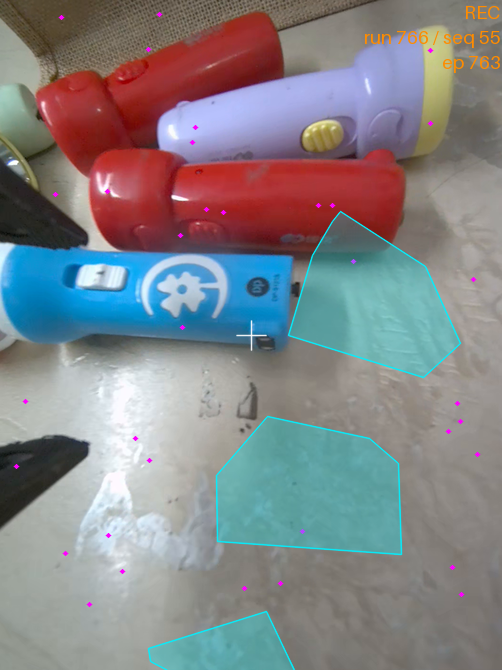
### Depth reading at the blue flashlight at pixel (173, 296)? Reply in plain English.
It's about 4.9 inches away.

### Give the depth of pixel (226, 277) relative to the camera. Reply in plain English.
The camera is 4.9 inches from pixel (226, 277).

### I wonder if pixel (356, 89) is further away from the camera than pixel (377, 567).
yes

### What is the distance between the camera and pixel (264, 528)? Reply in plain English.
Roughly 4.7 inches.

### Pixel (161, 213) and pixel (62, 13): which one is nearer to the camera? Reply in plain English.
Should be pixel (161, 213).

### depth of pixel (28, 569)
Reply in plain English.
It's about 5.1 inches away.

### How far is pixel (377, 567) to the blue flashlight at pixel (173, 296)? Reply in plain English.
Estimated: 4.7 inches.

